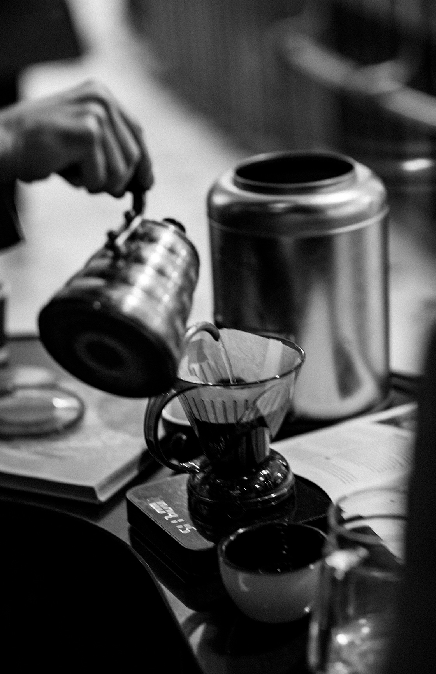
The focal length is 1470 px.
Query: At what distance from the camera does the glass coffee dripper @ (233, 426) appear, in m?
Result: Approximately 1.214 metres.
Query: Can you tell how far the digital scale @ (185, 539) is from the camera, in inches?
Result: Approximately 47.0 inches.
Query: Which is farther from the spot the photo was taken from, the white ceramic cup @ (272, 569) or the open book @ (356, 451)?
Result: The open book.
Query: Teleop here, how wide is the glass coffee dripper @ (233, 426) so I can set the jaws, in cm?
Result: Approximately 11.4 centimetres.
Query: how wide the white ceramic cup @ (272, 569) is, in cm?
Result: Approximately 7.6 centimetres.
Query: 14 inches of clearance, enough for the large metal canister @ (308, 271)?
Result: Yes.
